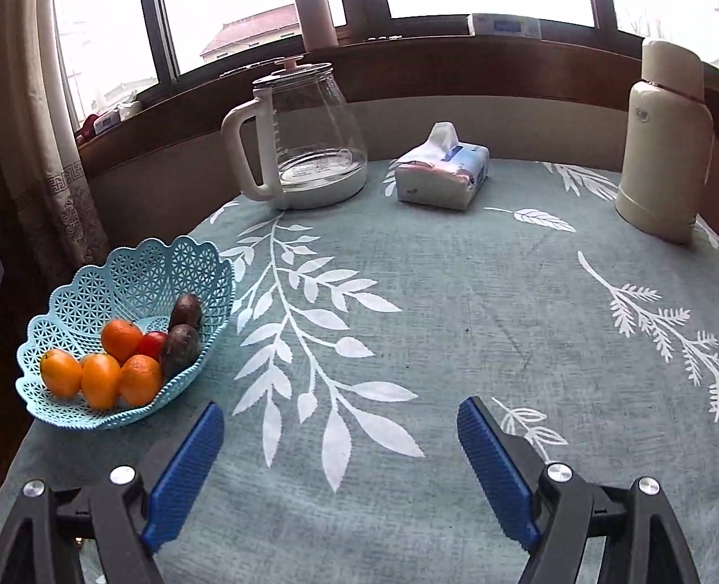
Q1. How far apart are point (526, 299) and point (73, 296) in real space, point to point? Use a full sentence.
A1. The 3D distance between point (526, 299) and point (73, 296) comes to 0.42 meters.

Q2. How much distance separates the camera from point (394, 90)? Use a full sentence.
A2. The depth at point (394, 90) is 0.56 meters.

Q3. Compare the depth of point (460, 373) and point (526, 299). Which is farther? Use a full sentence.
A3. From the camera's viewpoint, the farther of point (460, 373) and point (526, 299) is point (526, 299).

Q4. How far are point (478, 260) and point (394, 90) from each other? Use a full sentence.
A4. The direct distance between point (478, 260) and point (394, 90) works out to 0.42 meters.

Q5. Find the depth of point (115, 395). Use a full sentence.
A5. Point (115, 395) appears at a camera distance of 0.21 meters.

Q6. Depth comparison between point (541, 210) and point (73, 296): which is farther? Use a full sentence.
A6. Between point (73, 296) and point (541, 210), the one that lies farther from the camera is point (541, 210).

